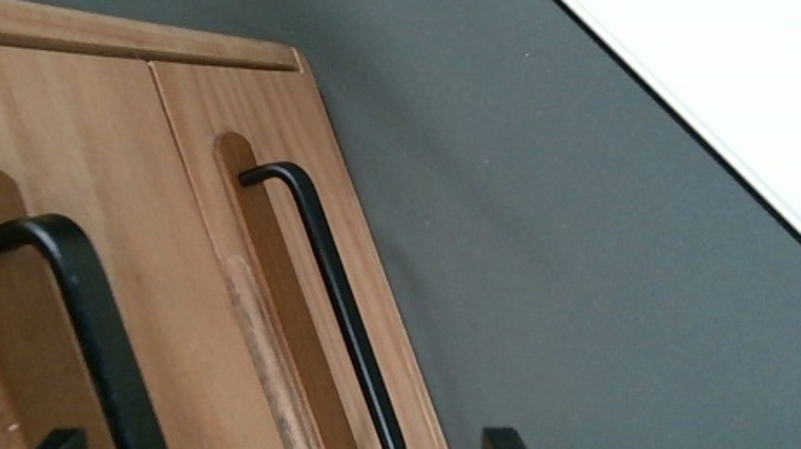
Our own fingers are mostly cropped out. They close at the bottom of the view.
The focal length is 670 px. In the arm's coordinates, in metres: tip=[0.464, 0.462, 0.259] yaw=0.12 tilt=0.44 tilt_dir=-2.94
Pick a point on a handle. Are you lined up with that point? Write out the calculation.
Handle: at (56, 236)
Going straight down, the gripper lands at: (506, 225)
Error right in the picture ≈ -0.066 m
Error up in the picture ≈ 0.043 m
Picture right, in the arm's axes = (cos(yaw), sin(yaw)) = (cos(0.12), sin(0.12)) = (0.993, 0.120)
Picture up, in the arm's axes = (-sin(yaw), cos(yaw)) = (-0.120, 0.993)
Move = error right · picture right + error up · picture up = -0.066 · (0.993, 0.120) + 0.043 · (-0.120, 0.993) = (-0.071, 0.035) m
Target = tip + move = (0.464, 0.462) + (-0.071, 0.035) = (0.393, 0.497) m
Length of the move = √((-0.071)² + 0.035²) = 0.079 m
Lined up (within 0.02 m)? 0.079 ≥ 0.02, so no
